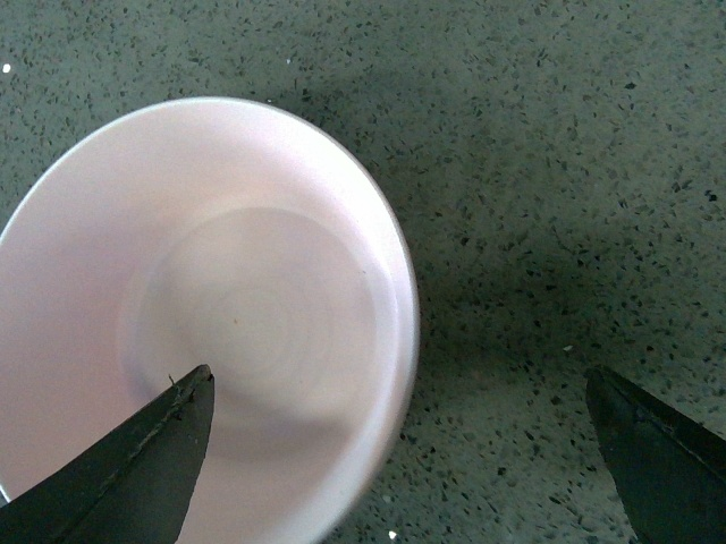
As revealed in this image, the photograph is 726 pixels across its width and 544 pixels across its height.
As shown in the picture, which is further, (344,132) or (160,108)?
(344,132)

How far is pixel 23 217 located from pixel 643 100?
0.186 metres

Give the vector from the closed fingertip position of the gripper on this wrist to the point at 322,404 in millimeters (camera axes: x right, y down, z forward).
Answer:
(-20, 17, 38)

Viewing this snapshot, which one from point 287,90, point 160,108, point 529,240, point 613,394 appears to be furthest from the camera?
point 287,90

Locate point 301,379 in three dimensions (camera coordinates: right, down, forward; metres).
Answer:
(-0.020, 0.032, 0.142)

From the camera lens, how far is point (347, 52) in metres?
0.163

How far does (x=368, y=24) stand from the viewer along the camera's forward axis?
164 mm

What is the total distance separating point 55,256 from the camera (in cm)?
13.1

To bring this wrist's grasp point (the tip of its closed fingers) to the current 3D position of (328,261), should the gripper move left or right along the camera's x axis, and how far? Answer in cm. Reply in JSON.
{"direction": "left", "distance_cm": 1.9}

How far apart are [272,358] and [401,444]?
0.157 feet

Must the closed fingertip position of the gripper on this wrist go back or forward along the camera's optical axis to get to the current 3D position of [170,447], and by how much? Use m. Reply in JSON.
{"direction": "back", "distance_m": 0.020}

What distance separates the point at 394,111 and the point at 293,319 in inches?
3.08

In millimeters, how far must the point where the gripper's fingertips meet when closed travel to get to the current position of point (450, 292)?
47

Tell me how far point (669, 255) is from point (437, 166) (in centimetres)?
7.4

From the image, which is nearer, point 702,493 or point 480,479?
point 702,493

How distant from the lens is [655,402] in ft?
0.278

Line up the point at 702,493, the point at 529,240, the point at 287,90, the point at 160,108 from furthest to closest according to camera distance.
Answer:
the point at 287,90 > the point at 529,240 > the point at 160,108 > the point at 702,493

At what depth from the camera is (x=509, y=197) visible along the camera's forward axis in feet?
0.465

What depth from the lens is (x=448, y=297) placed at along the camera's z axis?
14.0cm

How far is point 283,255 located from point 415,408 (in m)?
0.065

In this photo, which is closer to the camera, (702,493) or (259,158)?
(702,493)

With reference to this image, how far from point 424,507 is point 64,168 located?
13.8 cm

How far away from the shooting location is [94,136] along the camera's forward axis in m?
0.119

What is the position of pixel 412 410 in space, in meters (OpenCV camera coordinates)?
(0.015, 0.040, 0.136)

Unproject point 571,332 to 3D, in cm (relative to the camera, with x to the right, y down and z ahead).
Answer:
(6.1, 1.6, 13.2)

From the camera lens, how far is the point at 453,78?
0.153 metres

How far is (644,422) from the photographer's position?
8.2 centimetres
